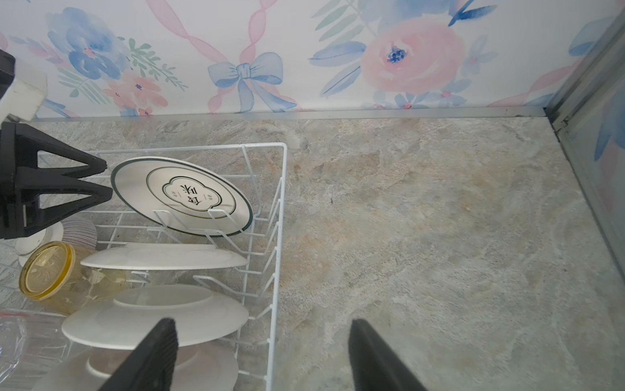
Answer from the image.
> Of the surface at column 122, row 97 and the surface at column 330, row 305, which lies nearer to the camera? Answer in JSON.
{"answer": "surface at column 330, row 305"}
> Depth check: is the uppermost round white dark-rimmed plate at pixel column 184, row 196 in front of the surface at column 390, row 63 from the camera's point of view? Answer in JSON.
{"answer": true}
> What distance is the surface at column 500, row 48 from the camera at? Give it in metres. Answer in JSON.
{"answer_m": 0.435}
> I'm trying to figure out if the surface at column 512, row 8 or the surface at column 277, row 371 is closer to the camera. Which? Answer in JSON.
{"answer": "surface at column 277, row 371"}
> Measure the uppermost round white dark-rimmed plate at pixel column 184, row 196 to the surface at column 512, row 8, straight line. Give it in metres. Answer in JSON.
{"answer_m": 0.481}
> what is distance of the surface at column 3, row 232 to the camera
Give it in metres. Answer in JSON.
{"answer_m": 0.183}
